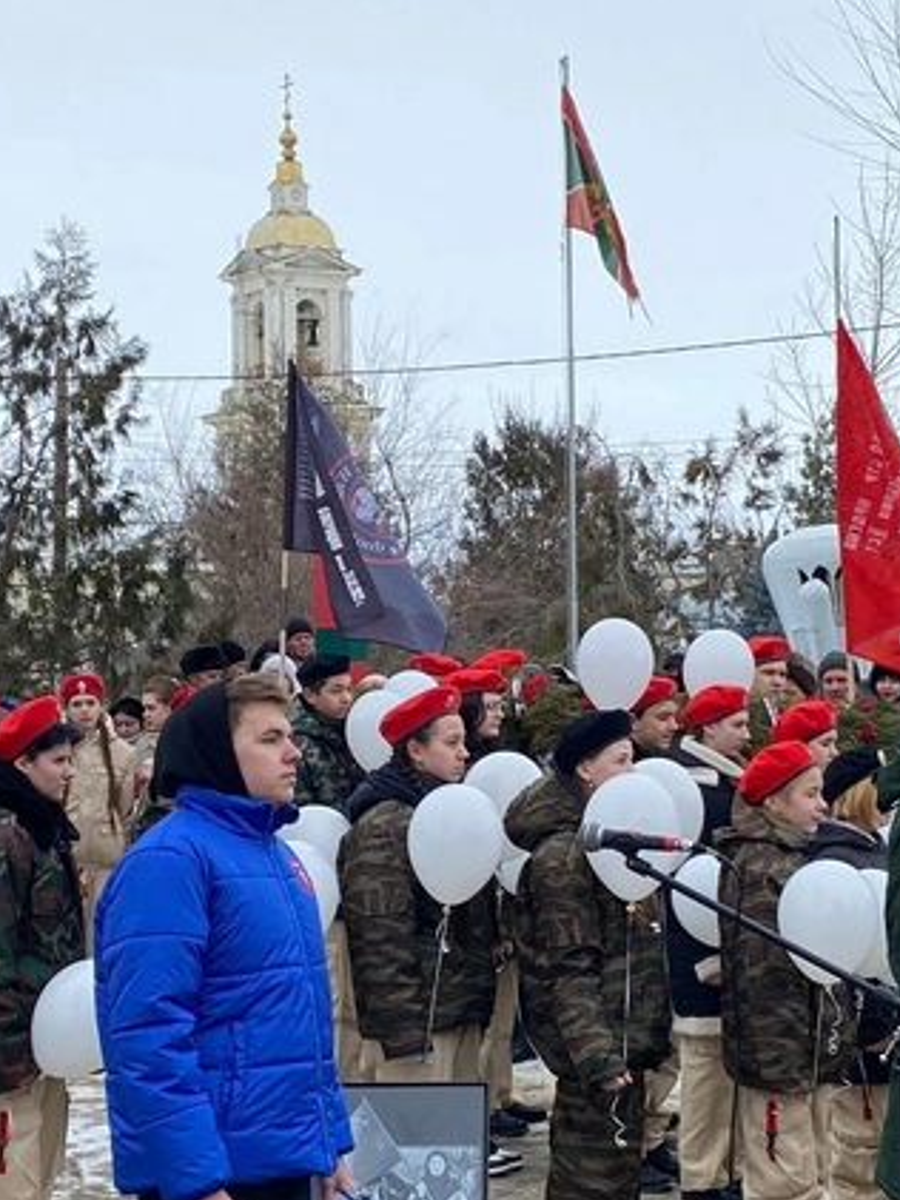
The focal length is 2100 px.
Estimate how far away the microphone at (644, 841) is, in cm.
479.7
